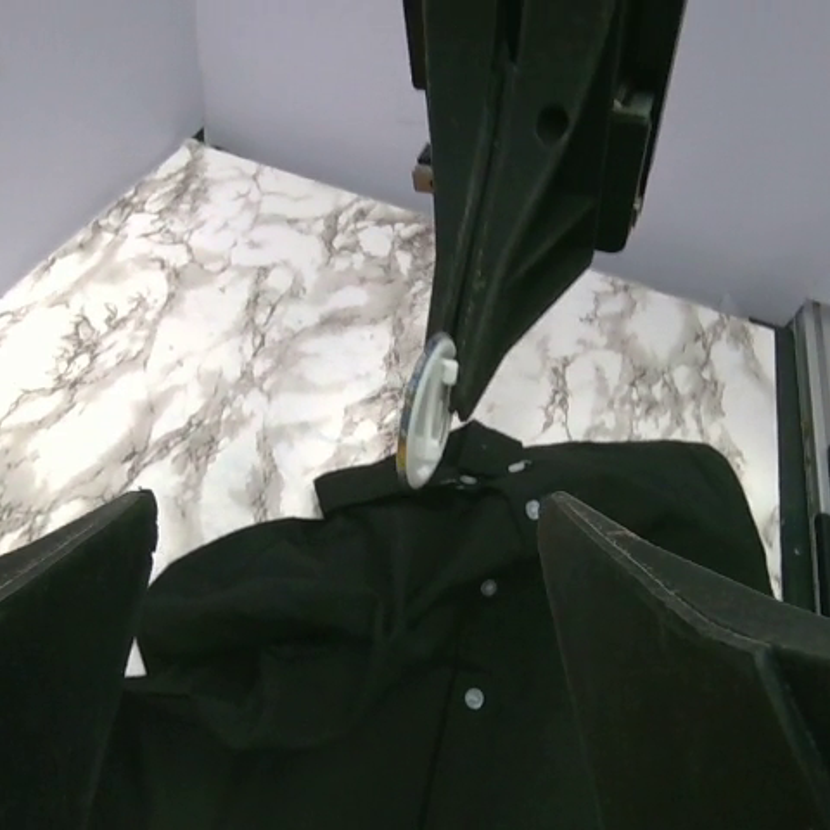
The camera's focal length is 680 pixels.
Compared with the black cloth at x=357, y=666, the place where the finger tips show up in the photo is higher.
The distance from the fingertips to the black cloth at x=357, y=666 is 226mm.
